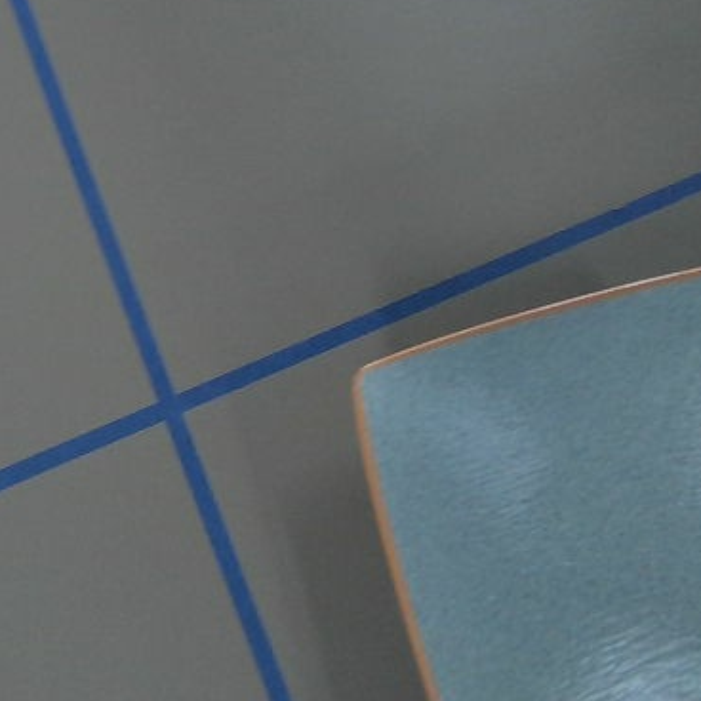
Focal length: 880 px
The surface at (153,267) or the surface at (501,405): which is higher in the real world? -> the surface at (501,405)
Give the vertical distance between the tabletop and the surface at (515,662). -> 0.057 metres
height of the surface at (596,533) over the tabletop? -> 0.047 metres
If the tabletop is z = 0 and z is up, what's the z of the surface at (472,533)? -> 0.054 metres
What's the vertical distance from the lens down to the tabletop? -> 0.473 metres
